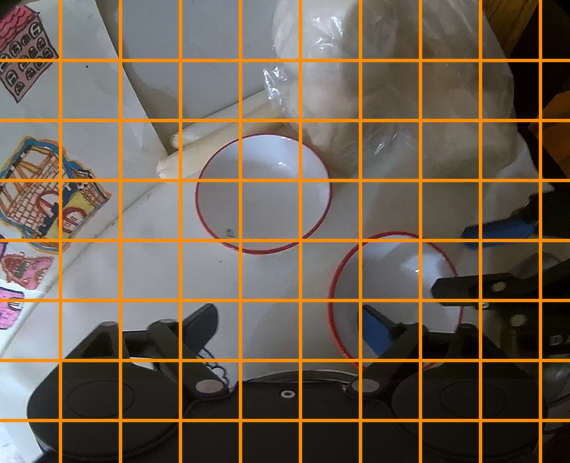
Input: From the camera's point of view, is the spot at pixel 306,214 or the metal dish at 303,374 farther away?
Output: I think the spot at pixel 306,214.
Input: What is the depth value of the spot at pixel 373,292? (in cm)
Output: That's 18.1cm.
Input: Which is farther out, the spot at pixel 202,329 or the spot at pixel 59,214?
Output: The spot at pixel 59,214 is the farther one.
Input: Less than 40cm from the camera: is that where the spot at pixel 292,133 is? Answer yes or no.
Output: Yes.
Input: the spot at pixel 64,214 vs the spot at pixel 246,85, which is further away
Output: The spot at pixel 246,85, I'd say.
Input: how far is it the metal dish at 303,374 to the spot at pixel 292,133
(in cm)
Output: That's roughly 16.5cm.
